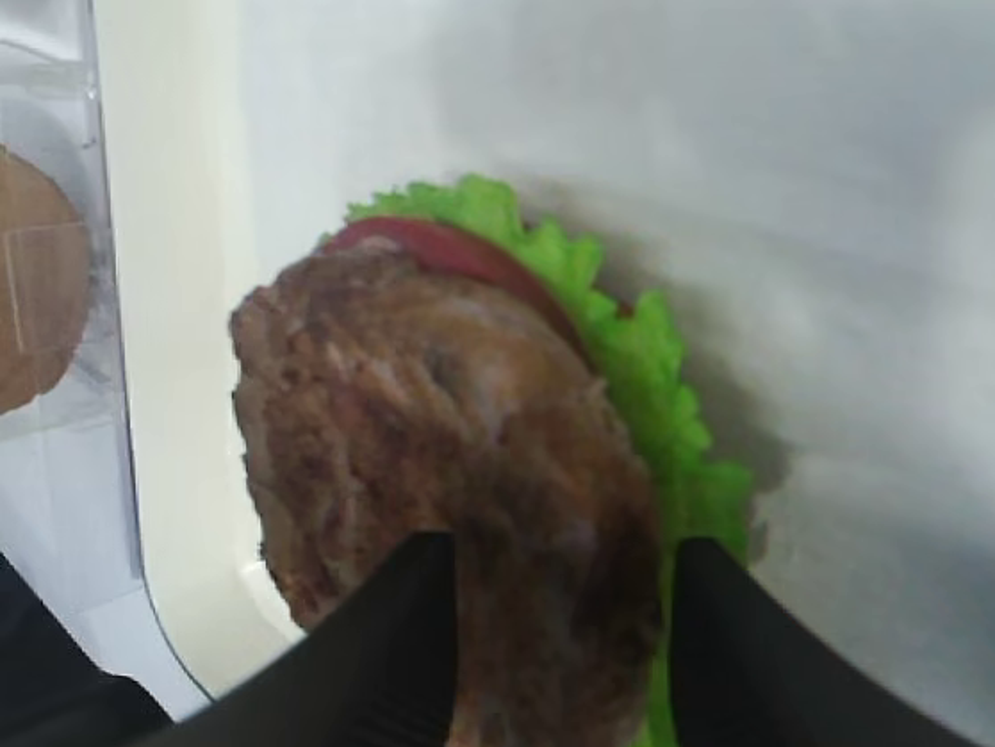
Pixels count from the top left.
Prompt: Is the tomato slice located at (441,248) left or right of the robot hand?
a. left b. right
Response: a. left

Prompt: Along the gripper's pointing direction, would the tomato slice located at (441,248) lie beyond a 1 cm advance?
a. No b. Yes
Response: b. Yes

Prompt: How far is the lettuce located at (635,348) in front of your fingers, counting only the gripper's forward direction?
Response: 1.5 cm

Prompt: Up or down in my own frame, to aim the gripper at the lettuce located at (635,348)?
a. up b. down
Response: a. up

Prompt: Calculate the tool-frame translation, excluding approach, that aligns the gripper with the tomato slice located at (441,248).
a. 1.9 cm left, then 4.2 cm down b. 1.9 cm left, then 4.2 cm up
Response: b. 1.9 cm left, then 4.2 cm up

